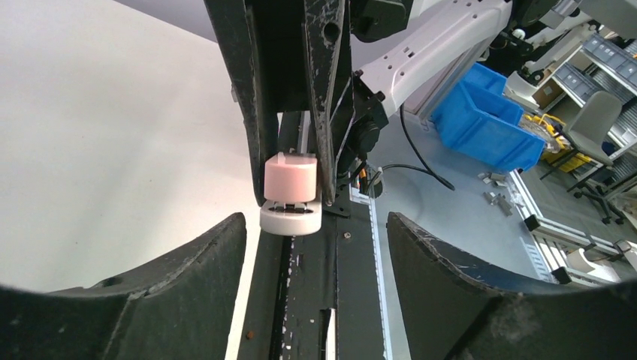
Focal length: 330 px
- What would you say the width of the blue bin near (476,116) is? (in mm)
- 254 mm.
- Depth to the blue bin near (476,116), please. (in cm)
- 68 cm.
